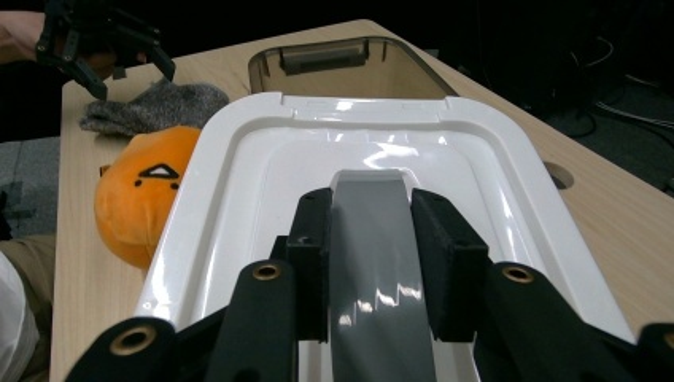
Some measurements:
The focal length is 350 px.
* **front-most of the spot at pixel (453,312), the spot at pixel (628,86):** spot at pixel (453,312)
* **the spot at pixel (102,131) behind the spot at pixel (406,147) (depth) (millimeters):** 266
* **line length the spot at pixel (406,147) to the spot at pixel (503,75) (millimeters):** 1744
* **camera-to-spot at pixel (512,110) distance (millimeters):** 507
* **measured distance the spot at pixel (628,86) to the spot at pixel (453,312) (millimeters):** 2481
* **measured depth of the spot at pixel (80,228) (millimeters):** 356
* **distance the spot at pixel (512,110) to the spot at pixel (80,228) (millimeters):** 569
